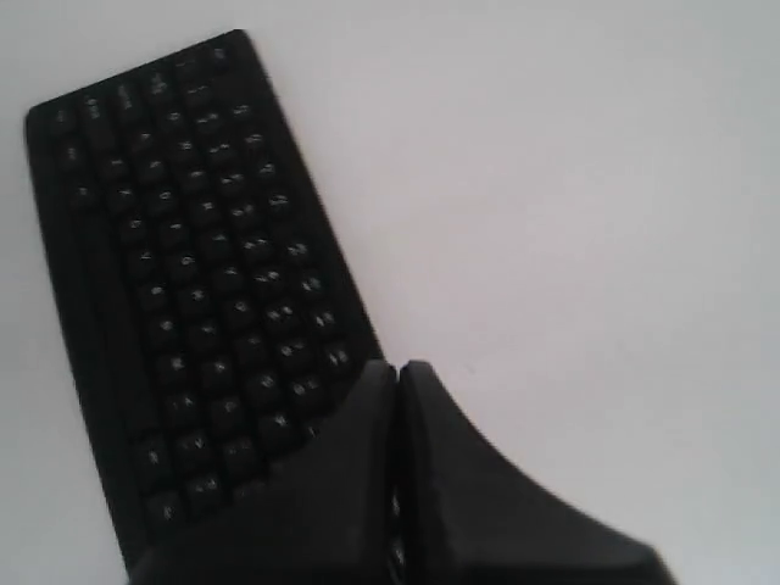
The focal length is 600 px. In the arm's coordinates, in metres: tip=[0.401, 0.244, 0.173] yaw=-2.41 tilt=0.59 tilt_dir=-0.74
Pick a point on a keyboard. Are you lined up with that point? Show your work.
Keyboard: pixel (184, 280)
Where the gripper would land: (406, 421)
Error right in the image ~ -0.110 m
Error up in the image ~ 0.066 m
Image right, in the arm's axes = (cos(yaw), sin(yaw)) = (cos(-2.41), sin(-2.41)) = (-0.744, -0.668)
Image up, in the arm's axes = (-sin(yaw), cos(yaw)) = (0.668, -0.744)
Move = error right * image right + error up * image up = -0.110 * (-0.744, -0.668) + 0.066 * (0.668, -0.744) = (0.126, 0.024) m
New position = tip + move = (0.401, 0.244) + (0.126, 0.024) = (0.527, 0.268) m
Distance to move = sqrt(0.126**2 + 0.024**2) = 0.128 m
Lined up (within 0.02 m)? 0.128 >= 0.02, so no
